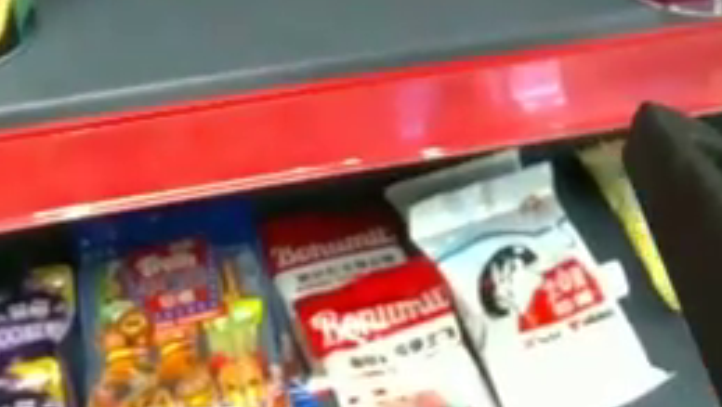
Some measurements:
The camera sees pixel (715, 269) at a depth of 113 millimeters.
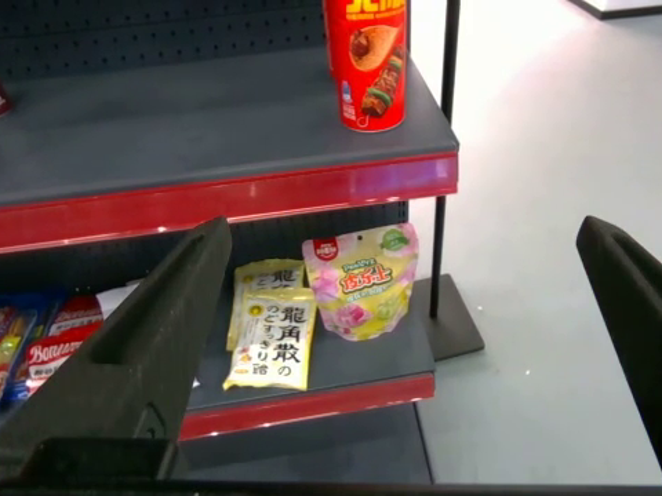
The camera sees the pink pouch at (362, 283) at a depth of 714 millimeters.
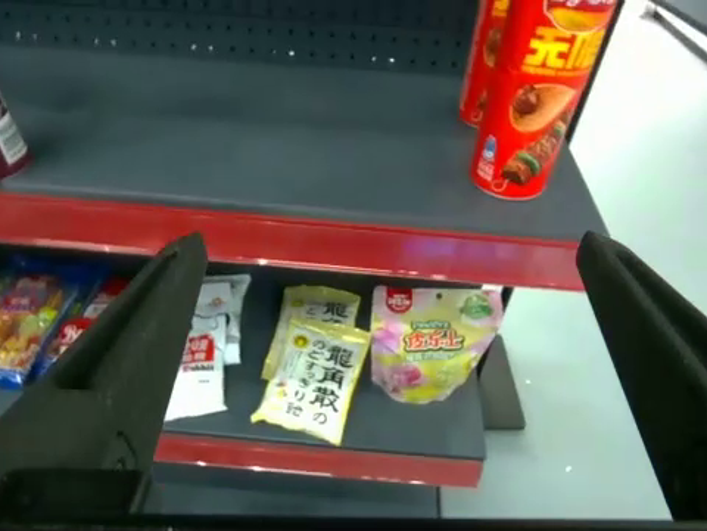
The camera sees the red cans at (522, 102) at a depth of 357 millimeters.
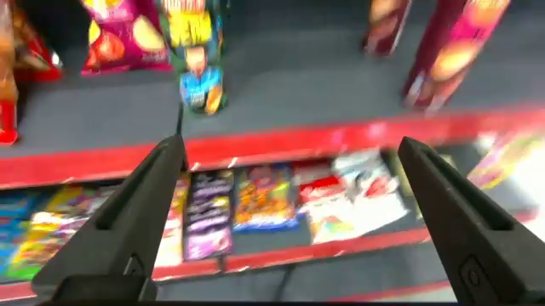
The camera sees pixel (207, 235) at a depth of 695 millimeters.
